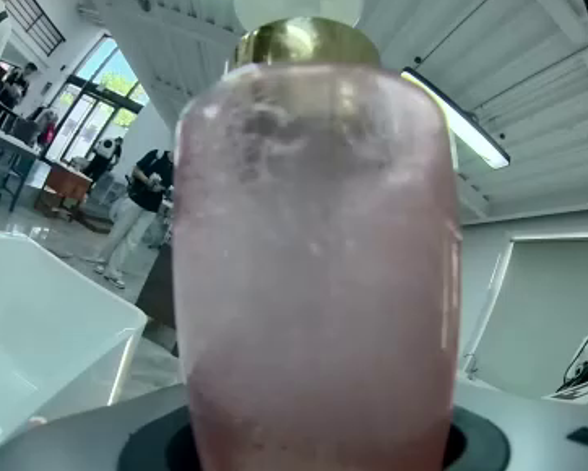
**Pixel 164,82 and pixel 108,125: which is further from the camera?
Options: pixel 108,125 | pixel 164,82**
pixel 108,125

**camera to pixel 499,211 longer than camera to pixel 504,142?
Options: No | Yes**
Yes

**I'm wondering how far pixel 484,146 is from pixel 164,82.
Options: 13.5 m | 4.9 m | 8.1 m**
4.9 m

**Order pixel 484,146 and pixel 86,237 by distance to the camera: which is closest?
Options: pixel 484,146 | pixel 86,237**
pixel 484,146

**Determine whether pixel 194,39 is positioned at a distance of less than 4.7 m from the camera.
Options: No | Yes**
Yes

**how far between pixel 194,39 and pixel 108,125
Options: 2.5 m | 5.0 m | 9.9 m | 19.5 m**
5.0 m

